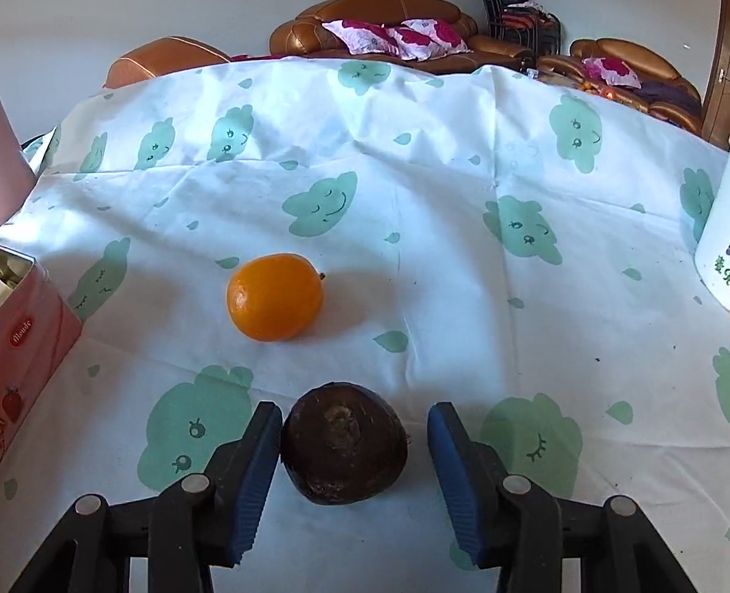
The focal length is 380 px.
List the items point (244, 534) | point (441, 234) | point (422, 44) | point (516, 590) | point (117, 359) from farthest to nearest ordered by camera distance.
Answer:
1. point (422, 44)
2. point (441, 234)
3. point (117, 359)
4. point (244, 534)
5. point (516, 590)

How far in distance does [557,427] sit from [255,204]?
21.2 centimetres

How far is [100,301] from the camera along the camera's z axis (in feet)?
0.582

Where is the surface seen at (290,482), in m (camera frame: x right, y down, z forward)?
(-0.025, 0.063, 0.114)

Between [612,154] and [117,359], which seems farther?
[612,154]

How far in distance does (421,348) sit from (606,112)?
25.3 centimetres

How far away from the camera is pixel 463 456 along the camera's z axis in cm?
8.3

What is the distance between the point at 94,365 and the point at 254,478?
0.127 m

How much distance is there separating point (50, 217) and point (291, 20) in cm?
269.8

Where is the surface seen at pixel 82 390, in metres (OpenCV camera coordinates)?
(-0.134, 0.043, 0.137)

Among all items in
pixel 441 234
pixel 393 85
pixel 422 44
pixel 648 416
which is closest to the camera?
pixel 648 416

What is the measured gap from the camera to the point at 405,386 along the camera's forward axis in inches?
5.50

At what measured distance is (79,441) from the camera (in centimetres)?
12.0

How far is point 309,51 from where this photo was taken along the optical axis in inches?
79.25

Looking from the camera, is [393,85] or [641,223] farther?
[393,85]

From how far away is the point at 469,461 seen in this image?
0.264 feet

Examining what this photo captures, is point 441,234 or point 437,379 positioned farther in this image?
point 441,234

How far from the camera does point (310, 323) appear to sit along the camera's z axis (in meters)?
0.163

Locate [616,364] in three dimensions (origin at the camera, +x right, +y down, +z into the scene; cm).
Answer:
(11.4, 2.9, 14.0)

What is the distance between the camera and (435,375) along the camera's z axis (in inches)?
5.53

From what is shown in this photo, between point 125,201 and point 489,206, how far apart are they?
0.278 metres

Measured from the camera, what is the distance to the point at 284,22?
2.134 m

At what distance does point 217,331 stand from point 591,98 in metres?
0.320
